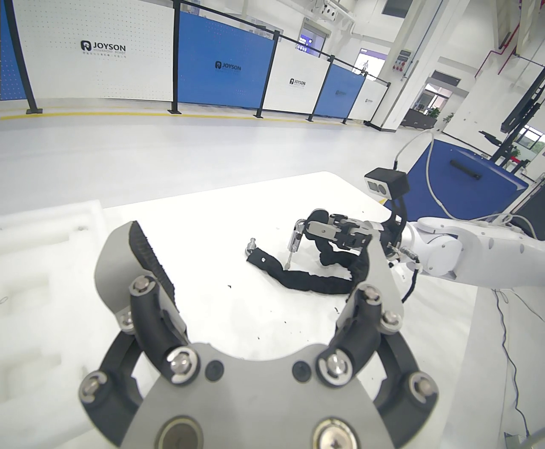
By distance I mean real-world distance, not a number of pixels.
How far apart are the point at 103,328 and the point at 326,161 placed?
114.69 inches

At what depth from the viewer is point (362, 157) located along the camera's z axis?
10.922 ft

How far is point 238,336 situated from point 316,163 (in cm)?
265.4

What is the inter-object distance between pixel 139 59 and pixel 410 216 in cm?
293.5

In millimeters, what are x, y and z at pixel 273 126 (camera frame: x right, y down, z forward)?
(204, -1654, 3276)

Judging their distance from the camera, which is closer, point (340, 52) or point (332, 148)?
point (332, 148)

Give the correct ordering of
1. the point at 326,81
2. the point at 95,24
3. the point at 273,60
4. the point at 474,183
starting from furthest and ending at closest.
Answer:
the point at 326,81 → the point at 273,60 → the point at 95,24 → the point at 474,183

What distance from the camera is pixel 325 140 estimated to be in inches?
135.78

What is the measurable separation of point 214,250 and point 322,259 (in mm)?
207

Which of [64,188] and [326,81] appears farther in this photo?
[326,81]

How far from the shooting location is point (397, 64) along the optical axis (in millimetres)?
4619

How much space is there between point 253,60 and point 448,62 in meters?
6.12

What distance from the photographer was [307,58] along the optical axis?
11.077 feet

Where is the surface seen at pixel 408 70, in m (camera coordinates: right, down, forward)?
(3.486, -3.713, 4.466)

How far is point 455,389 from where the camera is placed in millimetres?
284

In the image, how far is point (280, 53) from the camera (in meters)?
3.04

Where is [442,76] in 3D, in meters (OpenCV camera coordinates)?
(5.126, -4.281, 5.229)

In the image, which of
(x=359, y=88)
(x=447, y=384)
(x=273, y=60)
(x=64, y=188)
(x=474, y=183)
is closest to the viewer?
(x=447, y=384)

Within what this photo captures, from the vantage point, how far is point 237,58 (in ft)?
8.87

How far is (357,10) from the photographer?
16.312ft

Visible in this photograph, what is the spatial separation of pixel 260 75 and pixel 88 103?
2.35 meters

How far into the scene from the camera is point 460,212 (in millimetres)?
872

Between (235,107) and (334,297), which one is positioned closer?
(334,297)
